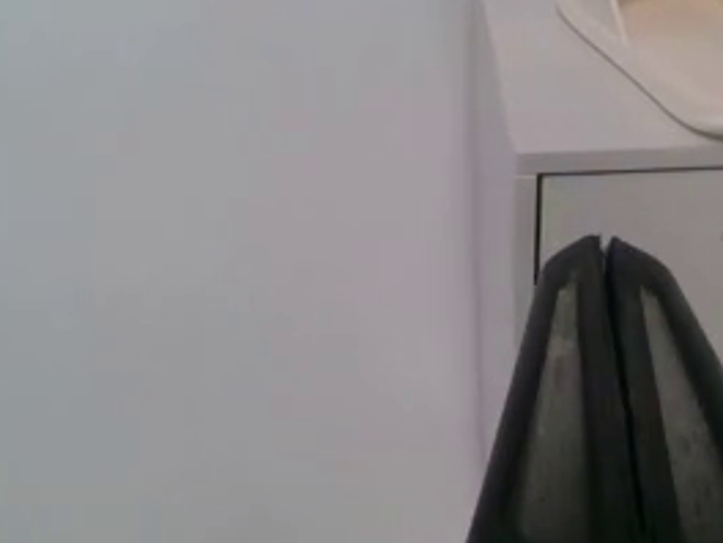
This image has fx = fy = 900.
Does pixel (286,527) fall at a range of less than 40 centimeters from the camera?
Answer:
no
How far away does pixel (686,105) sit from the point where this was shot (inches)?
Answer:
13.0 inches
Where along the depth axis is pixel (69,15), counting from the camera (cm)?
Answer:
59.3 centimeters
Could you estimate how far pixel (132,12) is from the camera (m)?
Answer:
0.592 meters
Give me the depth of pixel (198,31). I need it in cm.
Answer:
59.7 centimeters
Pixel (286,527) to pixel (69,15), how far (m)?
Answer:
0.489 meters
